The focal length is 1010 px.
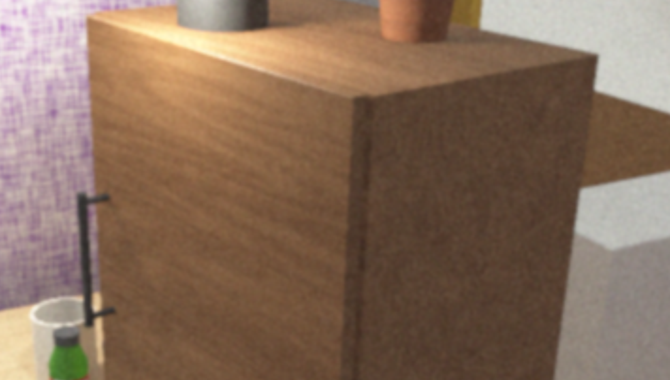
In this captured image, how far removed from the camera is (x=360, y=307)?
78.5 cm

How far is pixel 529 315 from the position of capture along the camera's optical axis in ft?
3.10

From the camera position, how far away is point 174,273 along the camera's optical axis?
966mm

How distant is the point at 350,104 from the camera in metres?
0.73

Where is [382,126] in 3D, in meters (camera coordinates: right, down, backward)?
(0.035, -0.046, -0.742)

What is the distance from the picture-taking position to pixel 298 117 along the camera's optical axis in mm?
775

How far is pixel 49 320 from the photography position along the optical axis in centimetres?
129.6

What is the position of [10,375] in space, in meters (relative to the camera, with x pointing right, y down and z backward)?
(-0.423, 0.241, -1.292)

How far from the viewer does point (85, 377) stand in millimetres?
1148

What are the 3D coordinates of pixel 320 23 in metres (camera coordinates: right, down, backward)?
(-0.014, -0.164, -0.998)

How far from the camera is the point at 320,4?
1.11 m

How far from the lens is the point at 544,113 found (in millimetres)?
872

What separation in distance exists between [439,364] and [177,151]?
303 millimetres
